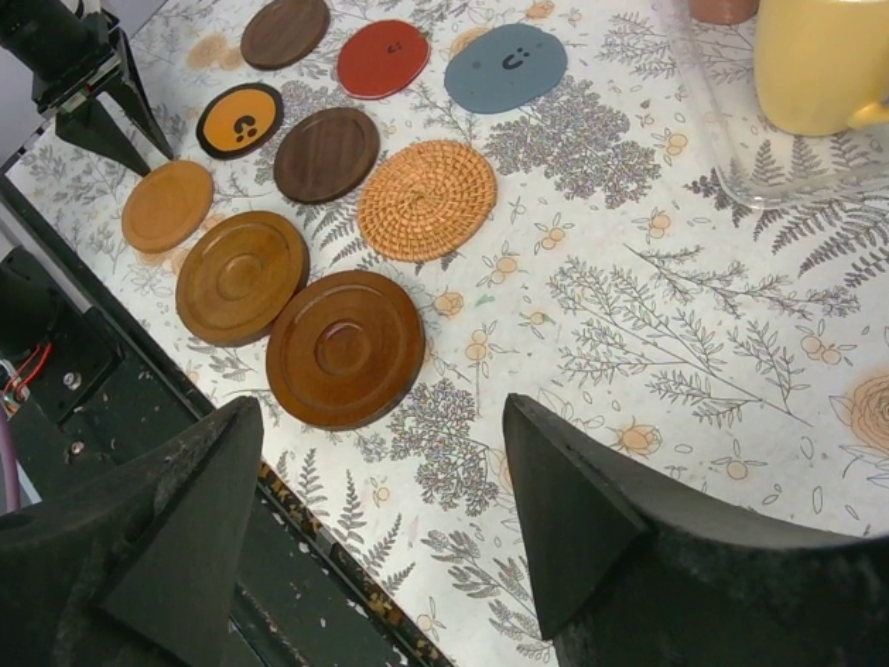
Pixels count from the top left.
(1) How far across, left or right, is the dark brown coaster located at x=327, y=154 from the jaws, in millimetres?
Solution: left: 44 millimeters
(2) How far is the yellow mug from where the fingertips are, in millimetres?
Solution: 294 millimeters
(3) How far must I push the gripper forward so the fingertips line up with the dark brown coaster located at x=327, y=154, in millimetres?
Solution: 331 millimeters
